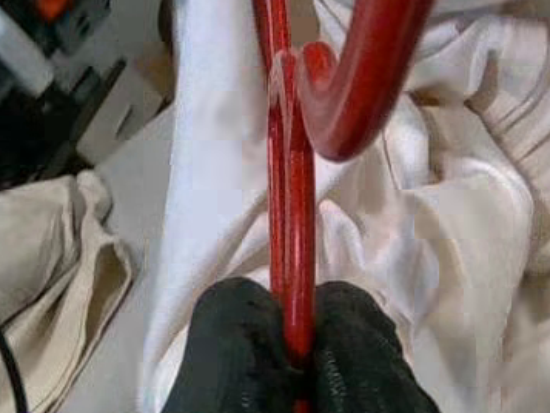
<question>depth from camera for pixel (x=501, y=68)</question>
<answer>I'd estimate 20.6 cm.</answer>
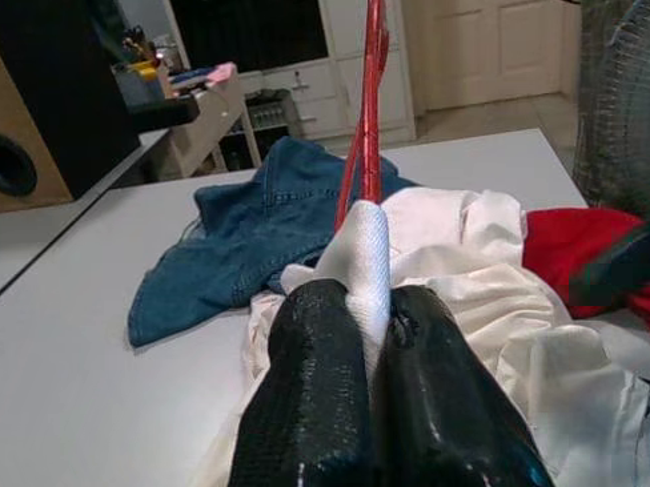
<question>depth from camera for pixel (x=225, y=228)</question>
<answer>I'd estimate 65.9 cm.</answer>
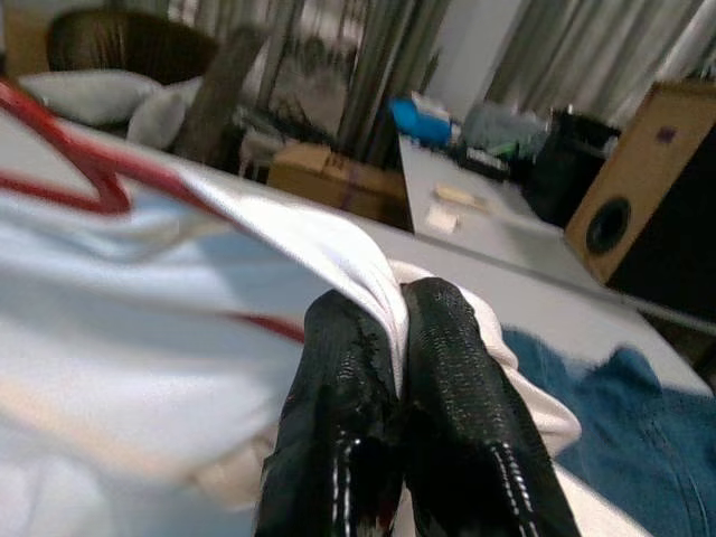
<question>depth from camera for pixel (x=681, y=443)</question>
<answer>I'd estimate 32.9 cm.</answer>
